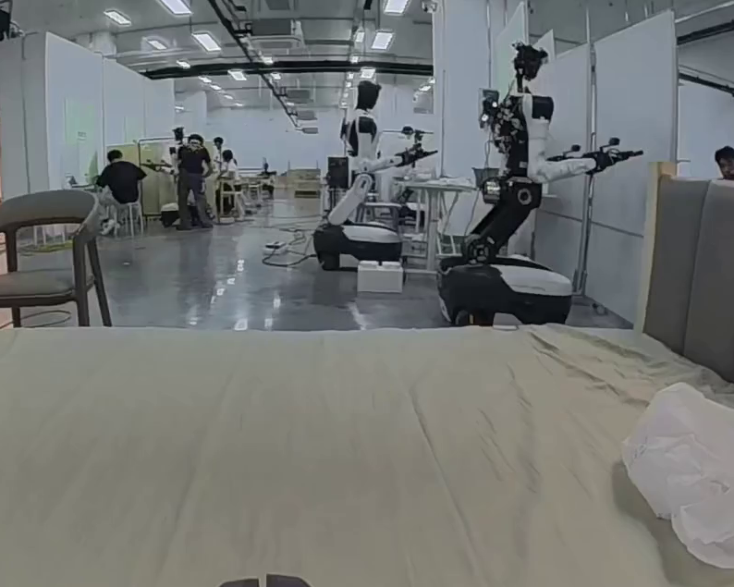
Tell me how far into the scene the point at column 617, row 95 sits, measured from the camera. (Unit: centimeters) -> around 292.7 centimeters
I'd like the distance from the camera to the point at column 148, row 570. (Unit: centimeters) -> around 35.8 centimeters
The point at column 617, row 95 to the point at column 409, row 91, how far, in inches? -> around 208.2 inches
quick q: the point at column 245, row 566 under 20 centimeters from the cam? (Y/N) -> N
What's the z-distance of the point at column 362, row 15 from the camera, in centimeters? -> around 728.9 centimeters
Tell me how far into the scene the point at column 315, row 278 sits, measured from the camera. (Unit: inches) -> around 157.2 inches
